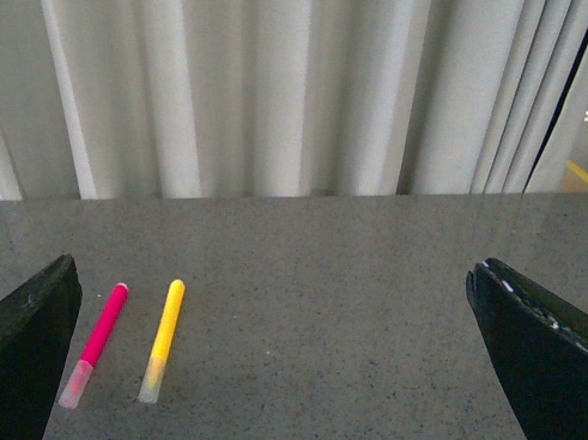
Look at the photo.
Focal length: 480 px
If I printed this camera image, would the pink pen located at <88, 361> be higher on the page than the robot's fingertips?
no

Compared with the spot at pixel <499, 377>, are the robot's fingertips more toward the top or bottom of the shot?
top

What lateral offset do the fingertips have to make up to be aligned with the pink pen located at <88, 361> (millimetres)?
left: 131 millimetres

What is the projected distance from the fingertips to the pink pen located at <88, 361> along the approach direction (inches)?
around 7.7 inches

